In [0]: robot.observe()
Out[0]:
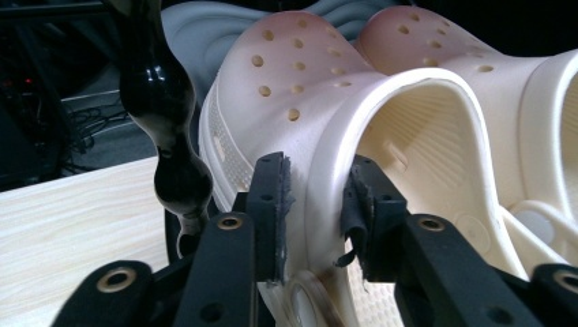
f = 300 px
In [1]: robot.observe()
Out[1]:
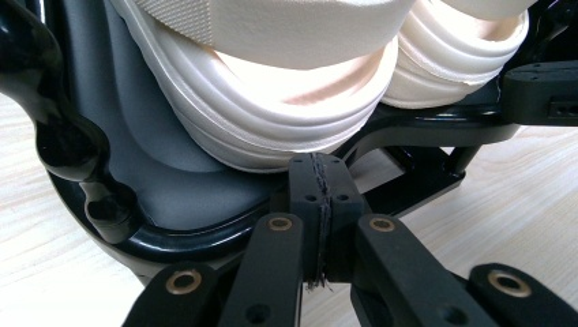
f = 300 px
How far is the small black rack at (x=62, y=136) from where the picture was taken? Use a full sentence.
Along the camera's viewing axis, the small black rack at (x=62, y=136) is 74 millimetres out.
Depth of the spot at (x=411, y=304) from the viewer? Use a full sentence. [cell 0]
The camera sees the spot at (x=411, y=304) at a depth of 70 millimetres.
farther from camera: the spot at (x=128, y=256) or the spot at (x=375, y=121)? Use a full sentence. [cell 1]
Comparing the spot at (x=128, y=256) with the spot at (x=375, y=121), the object at greater depth is the spot at (x=375, y=121).
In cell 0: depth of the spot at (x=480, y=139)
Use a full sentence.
From where the picture was taken, the spot at (x=480, y=139) is about 110 millimetres away.
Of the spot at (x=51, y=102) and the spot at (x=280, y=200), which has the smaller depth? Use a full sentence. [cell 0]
Looking at the spot at (x=51, y=102) and the spot at (x=280, y=200), the camera sits closer to the spot at (x=280, y=200).
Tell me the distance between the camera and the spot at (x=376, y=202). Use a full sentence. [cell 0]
The distance from the camera to the spot at (x=376, y=202) is 75 millimetres.
